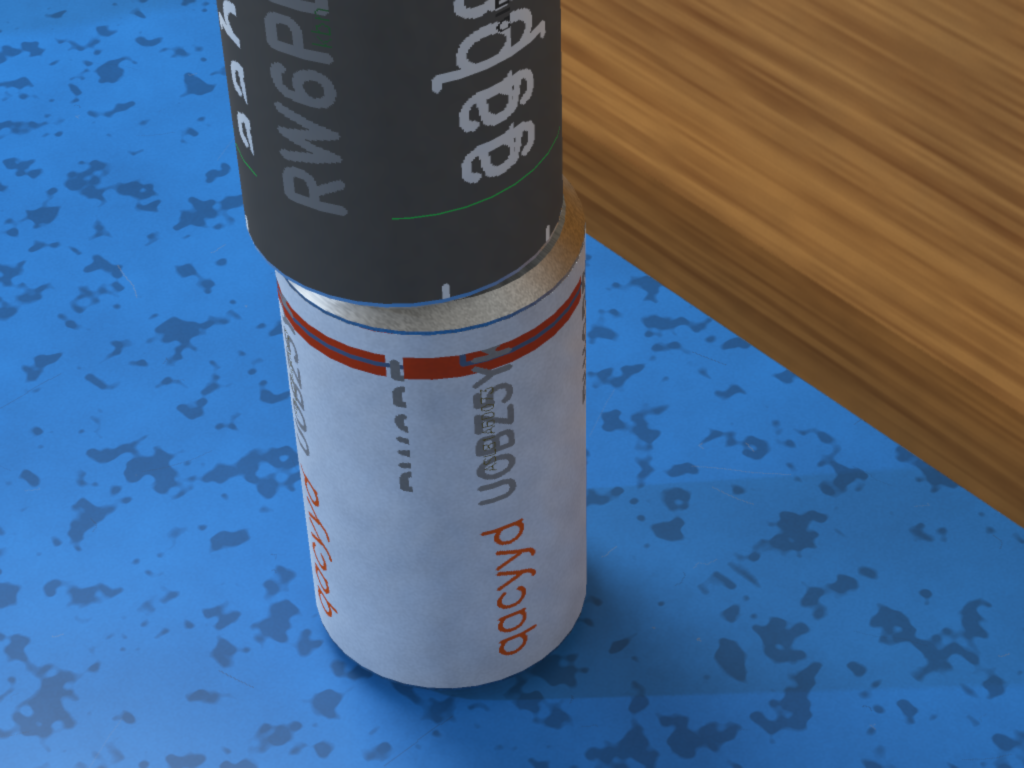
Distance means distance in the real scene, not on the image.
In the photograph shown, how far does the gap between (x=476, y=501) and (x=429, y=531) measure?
0.013 metres

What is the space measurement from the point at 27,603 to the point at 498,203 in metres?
0.191

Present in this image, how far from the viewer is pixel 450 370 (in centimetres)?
48.1

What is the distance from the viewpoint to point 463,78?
432mm

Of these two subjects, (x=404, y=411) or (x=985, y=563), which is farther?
(x=985, y=563)

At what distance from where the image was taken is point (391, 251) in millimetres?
457

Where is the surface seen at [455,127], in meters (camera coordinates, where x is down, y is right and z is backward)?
(-0.048, -0.011, -0.439)

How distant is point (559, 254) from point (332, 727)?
0.135m

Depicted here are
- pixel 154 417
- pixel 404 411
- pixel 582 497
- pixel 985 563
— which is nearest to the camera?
pixel 404 411

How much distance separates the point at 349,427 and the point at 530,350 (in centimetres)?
4.3

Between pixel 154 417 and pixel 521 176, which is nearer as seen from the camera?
pixel 521 176

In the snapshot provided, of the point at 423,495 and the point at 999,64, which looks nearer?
the point at 423,495

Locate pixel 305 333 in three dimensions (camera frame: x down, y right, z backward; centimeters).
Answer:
(-1.0, -4.3, -49.0)

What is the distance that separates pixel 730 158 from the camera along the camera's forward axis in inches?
27.67

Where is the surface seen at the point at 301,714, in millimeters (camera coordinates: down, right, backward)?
(77, -49, -553)

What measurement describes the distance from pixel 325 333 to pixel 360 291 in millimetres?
22

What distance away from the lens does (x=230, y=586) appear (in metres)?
0.583

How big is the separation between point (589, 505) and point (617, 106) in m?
0.179

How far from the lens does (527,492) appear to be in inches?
20.28

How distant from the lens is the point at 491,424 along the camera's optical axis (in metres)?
0.495

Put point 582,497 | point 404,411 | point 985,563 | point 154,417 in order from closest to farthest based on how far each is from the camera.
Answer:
point 404,411 < point 582,497 < point 985,563 < point 154,417

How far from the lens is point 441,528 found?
1.685 feet

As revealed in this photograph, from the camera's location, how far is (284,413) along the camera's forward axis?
0.626 meters
